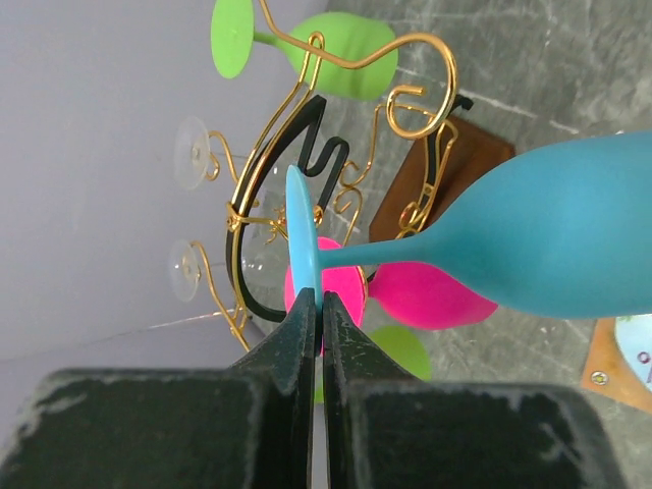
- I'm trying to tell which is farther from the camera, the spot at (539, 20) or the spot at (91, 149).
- the spot at (91, 149)
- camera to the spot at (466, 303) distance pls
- around 30.9 centimetres
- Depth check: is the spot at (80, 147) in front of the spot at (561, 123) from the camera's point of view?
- no
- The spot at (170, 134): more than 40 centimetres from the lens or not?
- yes
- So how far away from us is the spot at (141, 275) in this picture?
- around 64.8 centimetres
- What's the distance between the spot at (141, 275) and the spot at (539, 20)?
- around 64.1 centimetres
